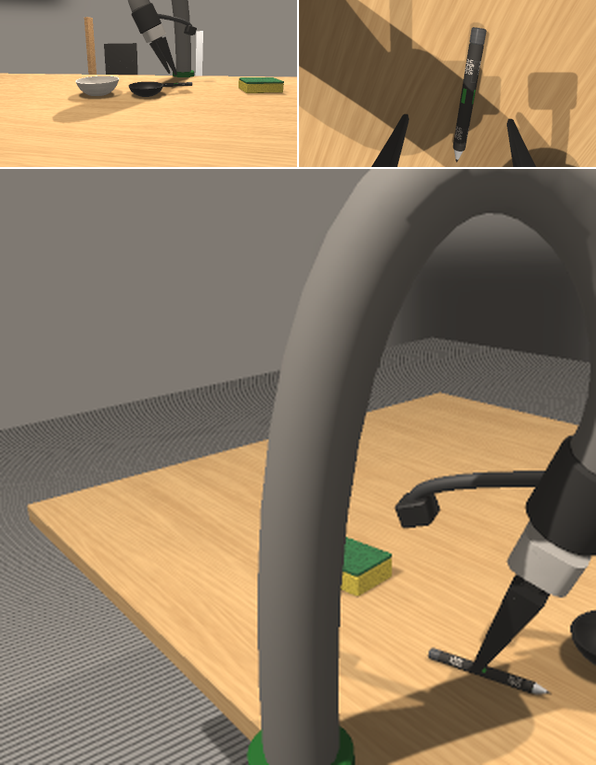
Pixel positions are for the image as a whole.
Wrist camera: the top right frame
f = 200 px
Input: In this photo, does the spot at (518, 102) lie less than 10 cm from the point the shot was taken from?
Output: nope
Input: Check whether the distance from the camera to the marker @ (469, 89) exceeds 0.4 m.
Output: nope
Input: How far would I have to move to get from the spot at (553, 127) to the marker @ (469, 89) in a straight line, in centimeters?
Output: approx. 9.8 cm
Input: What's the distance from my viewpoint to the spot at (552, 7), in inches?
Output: approx. 6.1 in
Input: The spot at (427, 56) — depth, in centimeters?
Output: approx. 16.5 cm
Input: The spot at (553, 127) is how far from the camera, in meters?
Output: approx. 0.184 m
